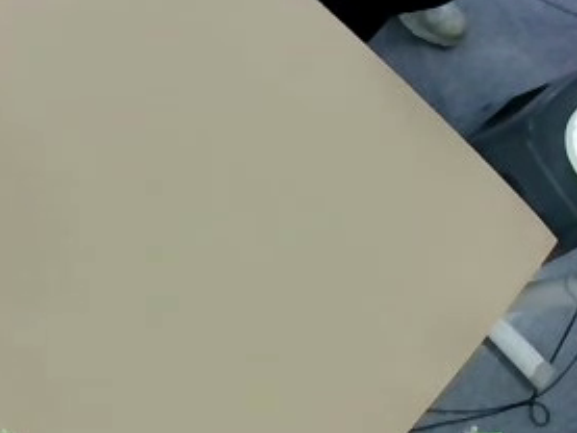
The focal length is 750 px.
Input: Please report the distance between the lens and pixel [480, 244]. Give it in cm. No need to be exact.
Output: 75
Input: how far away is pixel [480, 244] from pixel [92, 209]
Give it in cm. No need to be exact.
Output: 38
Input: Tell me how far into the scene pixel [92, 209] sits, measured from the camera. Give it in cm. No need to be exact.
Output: 68
